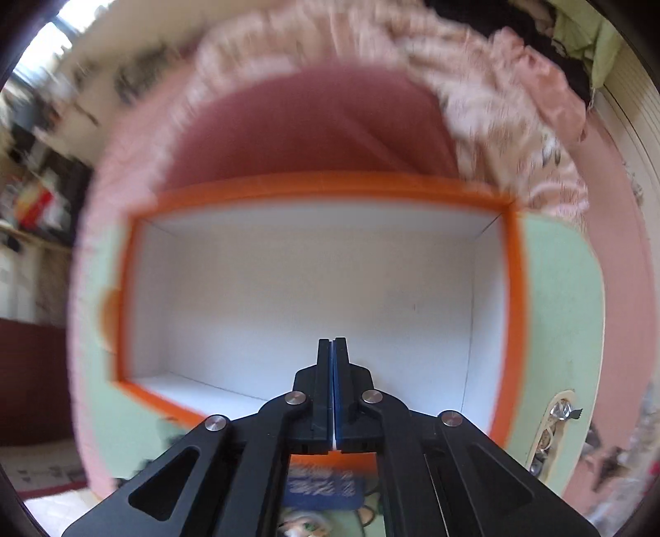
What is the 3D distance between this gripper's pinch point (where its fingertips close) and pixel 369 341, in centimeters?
5.1

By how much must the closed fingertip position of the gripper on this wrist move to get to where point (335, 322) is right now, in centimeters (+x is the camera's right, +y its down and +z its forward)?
(0.3, -0.6, 4.9)

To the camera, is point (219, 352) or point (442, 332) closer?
point (442, 332)

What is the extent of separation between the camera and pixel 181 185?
231 mm

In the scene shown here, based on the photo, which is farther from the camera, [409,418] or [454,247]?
[454,247]

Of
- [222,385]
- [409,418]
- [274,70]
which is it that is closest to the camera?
[409,418]

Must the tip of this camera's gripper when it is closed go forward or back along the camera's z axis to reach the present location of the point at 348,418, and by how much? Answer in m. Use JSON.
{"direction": "back", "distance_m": 0.061}

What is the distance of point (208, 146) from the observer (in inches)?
8.54

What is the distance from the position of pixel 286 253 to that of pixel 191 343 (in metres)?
0.120

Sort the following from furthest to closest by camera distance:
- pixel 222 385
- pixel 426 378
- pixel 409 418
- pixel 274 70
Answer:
pixel 274 70, pixel 222 385, pixel 426 378, pixel 409 418

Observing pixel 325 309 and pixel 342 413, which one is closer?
pixel 342 413

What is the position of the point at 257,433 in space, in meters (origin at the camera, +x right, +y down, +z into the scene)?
(-0.020, 0.043, 0.059)

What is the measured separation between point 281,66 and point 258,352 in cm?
48.5

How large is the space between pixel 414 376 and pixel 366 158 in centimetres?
16.5

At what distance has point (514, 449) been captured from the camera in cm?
13.6

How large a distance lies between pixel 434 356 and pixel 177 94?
94.9 cm

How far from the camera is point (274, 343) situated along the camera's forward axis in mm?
184

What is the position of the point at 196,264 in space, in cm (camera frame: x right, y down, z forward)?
(-12.0, -1.4, 20.8)

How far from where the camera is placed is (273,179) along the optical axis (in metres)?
0.191

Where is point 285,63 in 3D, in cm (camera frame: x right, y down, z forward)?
(-8.2, -40.7, 34.6)

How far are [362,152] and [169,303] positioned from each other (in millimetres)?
219

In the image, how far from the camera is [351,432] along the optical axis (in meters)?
0.064

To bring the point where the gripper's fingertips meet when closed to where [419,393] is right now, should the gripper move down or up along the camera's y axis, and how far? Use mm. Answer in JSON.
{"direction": "down", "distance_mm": 43}

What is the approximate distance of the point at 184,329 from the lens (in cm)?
20.3

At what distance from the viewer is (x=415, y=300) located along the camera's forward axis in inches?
6.67

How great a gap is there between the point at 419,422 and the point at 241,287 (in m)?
0.167

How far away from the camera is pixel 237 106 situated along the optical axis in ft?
0.733
